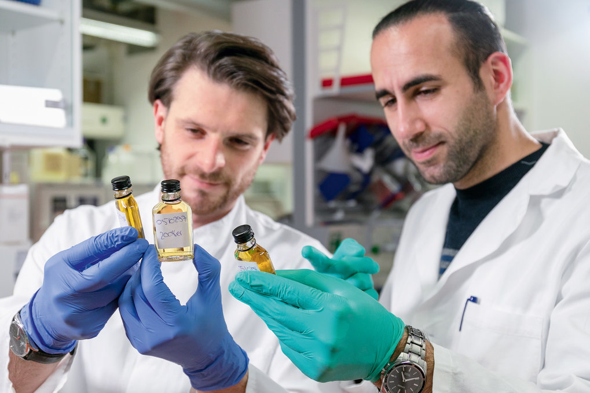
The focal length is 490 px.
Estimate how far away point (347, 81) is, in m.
2.227
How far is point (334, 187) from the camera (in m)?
2.395
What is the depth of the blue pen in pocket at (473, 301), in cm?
113.9
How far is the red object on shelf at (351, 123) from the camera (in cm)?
236.1
